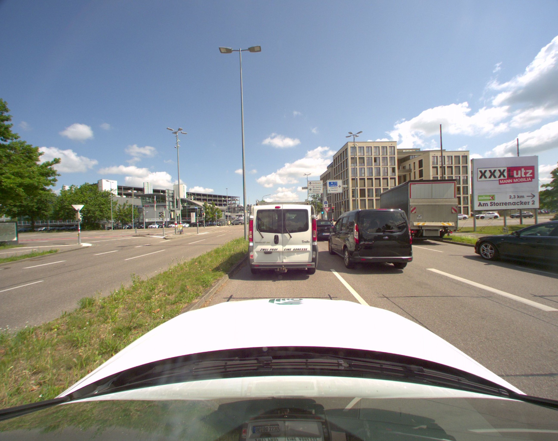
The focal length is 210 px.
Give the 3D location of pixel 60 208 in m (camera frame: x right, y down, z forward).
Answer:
(-53.57, -2.63, 50.27)

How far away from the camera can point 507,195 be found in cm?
1705

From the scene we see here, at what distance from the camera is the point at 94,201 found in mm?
55709

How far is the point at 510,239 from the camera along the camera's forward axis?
6.82m

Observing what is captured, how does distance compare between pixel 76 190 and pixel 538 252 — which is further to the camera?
pixel 76 190

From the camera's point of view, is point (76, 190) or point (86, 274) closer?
point (86, 274)

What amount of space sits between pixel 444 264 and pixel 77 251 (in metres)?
20.4

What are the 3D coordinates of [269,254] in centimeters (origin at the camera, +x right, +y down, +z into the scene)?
(-33, 90, 534)

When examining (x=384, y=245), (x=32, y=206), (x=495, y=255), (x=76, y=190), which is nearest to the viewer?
(x=384, y=245)

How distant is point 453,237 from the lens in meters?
13.2

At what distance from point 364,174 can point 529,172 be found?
5548 centimetres

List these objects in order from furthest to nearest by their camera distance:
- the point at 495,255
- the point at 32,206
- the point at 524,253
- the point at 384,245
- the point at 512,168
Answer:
1. the point at 32,206
2. the point at 512,168
3. the point at 495,255
4. the point at 524,253
5. the point at 384,245

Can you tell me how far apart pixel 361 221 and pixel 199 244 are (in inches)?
471

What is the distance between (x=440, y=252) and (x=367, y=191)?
65743mm

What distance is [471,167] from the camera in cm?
1732

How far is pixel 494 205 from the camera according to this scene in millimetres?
17122

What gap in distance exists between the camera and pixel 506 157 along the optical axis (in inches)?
671

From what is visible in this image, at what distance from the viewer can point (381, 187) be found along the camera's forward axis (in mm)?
70644

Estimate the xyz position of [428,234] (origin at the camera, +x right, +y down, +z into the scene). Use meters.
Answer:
(8.64, 0.88, 12.43)

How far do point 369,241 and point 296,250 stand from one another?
2.07 meters

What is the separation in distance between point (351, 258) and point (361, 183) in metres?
70.0

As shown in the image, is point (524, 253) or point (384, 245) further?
point (524, 253)

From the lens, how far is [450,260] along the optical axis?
7391mm
